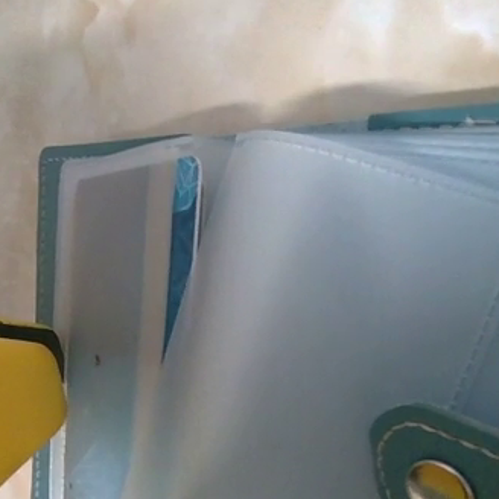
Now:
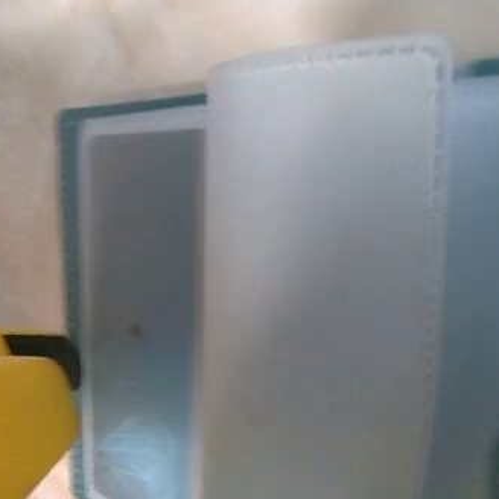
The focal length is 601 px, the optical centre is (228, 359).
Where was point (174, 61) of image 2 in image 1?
[129, 91]
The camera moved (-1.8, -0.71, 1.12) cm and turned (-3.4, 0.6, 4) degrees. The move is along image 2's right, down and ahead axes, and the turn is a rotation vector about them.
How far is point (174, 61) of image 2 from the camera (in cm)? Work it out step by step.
In image 1: (129, 91)
Lens distortion: small
Corrected for the turn = (129, 91) rotated by (3.4, -0.6, -4) degrees = (99, 55)
Disparity in x = 99 − 174 = -75 px
Pixels from centre = 99 − 228 = -129 px
Depth = (focal length × move right − pixels from centre × move ahead) ÷ disparity = (601 × (-1.8) − (-129) × 1.12) ÷ (-75) = (-1081.8 − (-144.48)) ÷ (-75) = -937.32 ÷ (-75) = 12.5 cm
